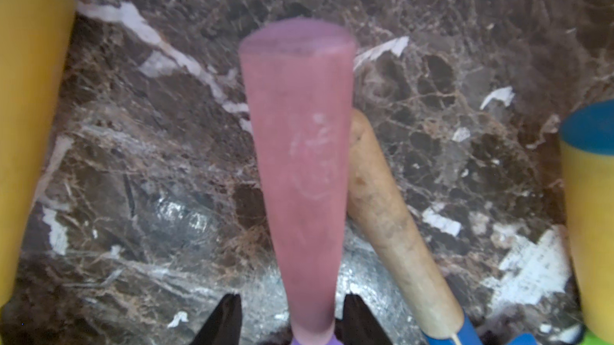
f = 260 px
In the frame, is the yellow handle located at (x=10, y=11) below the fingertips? No.
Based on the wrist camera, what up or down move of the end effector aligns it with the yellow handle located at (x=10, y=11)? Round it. The up/down offset of the yellow handle located at (x=10, y=11) from the tool axis, in the end effector's frame, is 9 cm up.
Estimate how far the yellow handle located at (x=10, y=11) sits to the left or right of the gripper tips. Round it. Laterally, the yellow handle located at (x=10, y=11) lies away from the gripper tips by 8 cm to the left.
